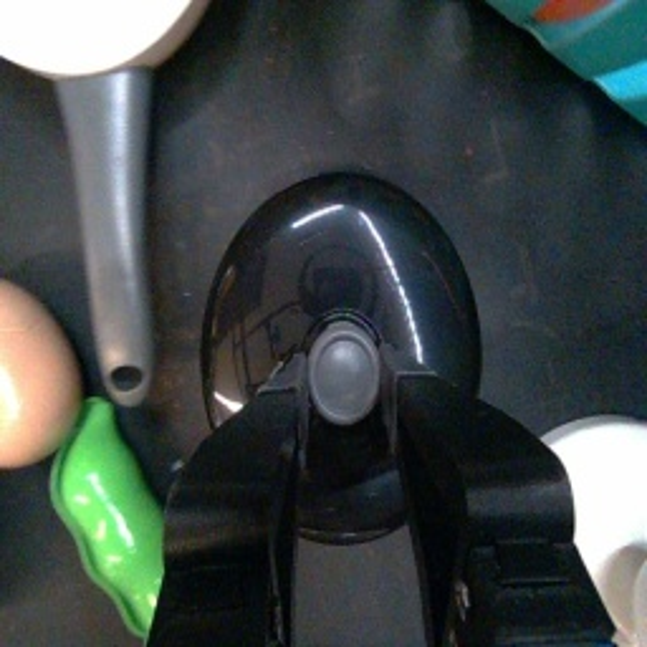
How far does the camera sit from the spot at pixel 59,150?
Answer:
Maybe 6.5 inches.
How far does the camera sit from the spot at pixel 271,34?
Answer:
Maybe 6.4 inches.
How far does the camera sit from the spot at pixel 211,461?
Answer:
Maybe 3.2 inches.
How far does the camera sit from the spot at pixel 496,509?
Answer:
Maybe 2.8 inches.
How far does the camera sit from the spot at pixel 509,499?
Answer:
Maybe 2.8 inches.
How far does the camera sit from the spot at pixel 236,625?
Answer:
Maybe 2.5 inches.
